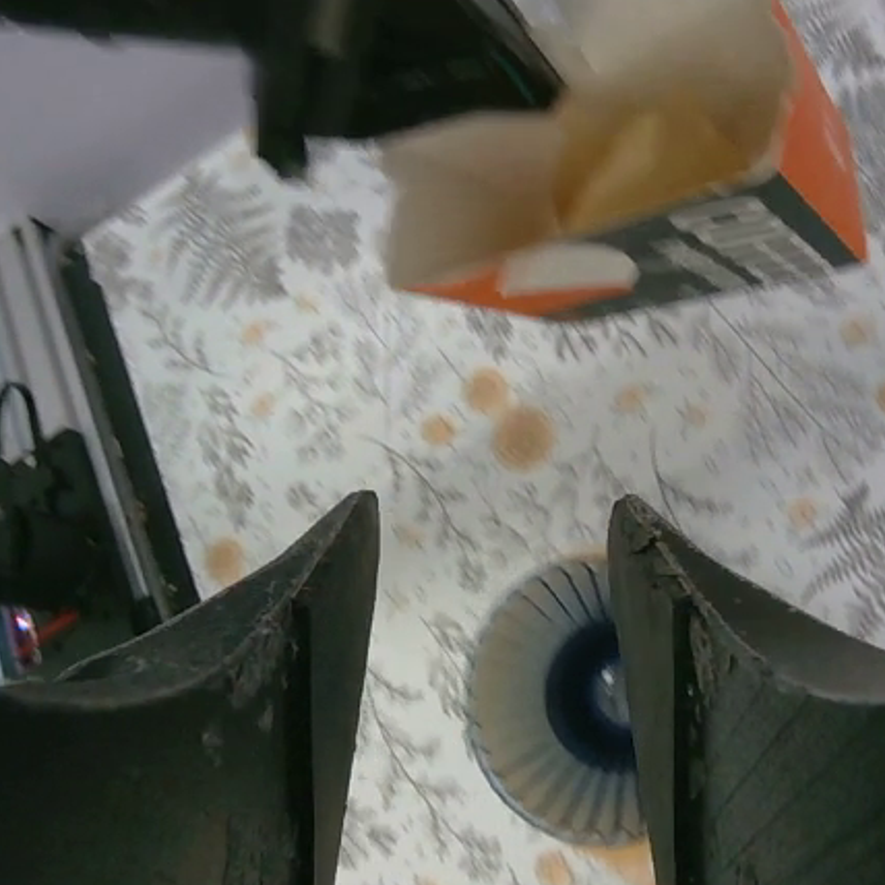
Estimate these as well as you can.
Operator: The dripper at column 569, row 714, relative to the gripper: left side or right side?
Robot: right
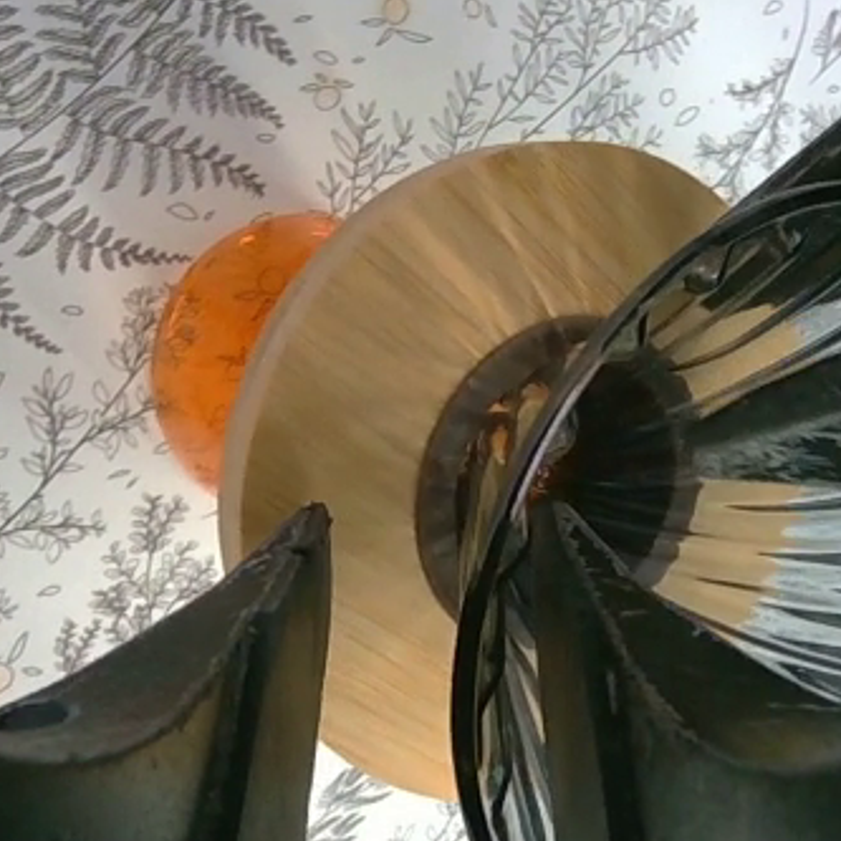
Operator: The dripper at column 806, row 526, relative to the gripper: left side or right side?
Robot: right
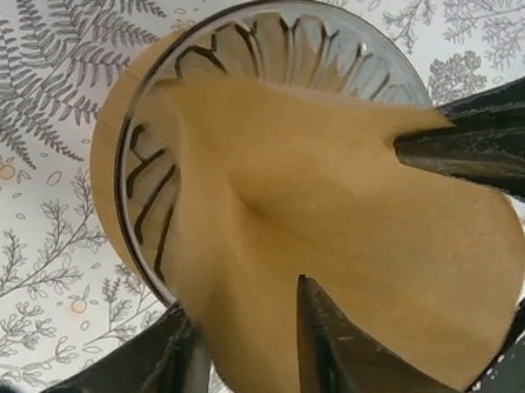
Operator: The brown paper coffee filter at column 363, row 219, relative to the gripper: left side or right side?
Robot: right
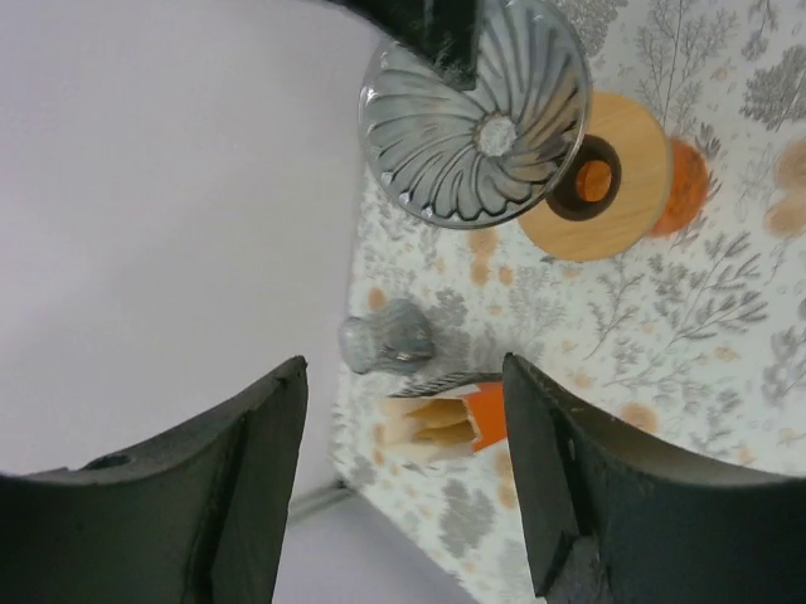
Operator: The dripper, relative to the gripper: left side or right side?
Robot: right
